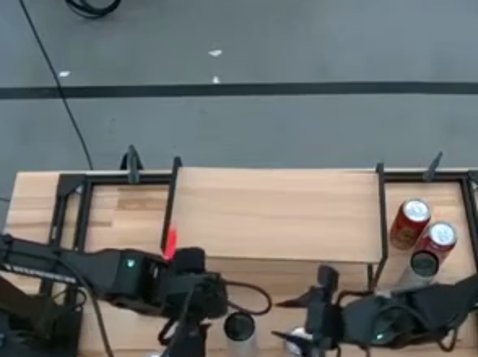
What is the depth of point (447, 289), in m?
0.732
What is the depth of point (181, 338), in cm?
83.3
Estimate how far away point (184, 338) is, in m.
0.831
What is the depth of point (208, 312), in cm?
72.0
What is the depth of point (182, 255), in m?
0.861
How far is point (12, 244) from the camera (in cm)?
66.3
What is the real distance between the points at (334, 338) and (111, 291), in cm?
31.7
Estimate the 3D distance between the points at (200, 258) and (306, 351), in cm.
23.0
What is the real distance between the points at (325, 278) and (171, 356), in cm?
27.8
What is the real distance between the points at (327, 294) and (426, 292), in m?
0.158
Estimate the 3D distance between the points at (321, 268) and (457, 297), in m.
0.208
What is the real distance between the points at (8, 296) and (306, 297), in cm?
47.4
